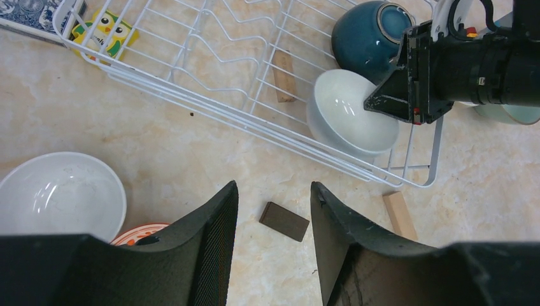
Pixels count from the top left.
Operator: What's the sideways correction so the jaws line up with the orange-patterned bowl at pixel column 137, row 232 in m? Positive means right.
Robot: -0.134
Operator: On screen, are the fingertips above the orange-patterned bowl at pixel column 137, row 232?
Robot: yes
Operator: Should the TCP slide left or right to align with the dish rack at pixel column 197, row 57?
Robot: left
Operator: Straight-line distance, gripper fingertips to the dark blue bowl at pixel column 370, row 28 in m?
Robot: 0.306
